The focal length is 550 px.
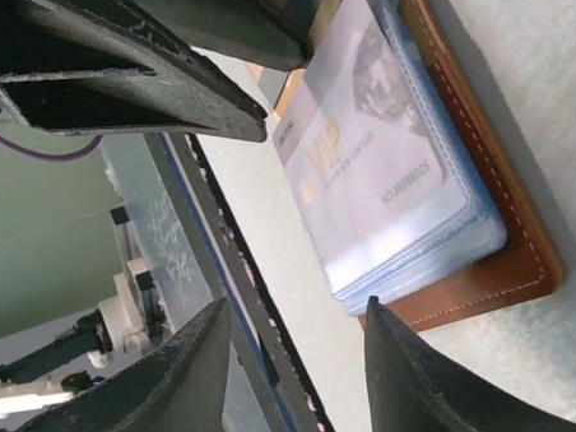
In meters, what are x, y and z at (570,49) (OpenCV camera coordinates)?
(0.051, -0.030, 0.100)

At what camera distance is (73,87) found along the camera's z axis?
0.182 m

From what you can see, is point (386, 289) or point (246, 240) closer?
point (386, 289)

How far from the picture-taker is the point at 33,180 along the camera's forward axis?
4.972 feet

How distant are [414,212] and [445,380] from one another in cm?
5.7

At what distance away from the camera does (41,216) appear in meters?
1.619

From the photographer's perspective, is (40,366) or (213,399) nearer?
(213,399)

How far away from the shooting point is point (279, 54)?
0.567ft

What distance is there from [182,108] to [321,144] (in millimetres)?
44

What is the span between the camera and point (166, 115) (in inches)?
7.02

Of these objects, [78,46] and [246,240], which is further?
[246,240]

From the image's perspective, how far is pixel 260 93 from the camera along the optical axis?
0.236 meters

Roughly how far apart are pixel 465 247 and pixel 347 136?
5.0 centimetres

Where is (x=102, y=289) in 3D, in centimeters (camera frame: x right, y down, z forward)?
(-67.9, 27.3, 201.7)

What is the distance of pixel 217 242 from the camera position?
0.394 metres

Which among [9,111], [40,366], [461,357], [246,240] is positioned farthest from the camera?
[40,366]

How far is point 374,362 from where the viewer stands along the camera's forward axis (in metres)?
0.126

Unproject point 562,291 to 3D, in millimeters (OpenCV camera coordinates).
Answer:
(60, 16, 117)

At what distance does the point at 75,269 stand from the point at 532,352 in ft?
6.238

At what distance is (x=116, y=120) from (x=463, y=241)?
0.116 m

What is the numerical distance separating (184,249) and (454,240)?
0.398 m

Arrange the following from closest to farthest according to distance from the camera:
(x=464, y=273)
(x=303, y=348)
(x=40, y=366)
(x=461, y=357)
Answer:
(x=464, y=273), (x=461, y=357), (x=303, y=348), (x=40, y=366)

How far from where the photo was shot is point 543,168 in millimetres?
113
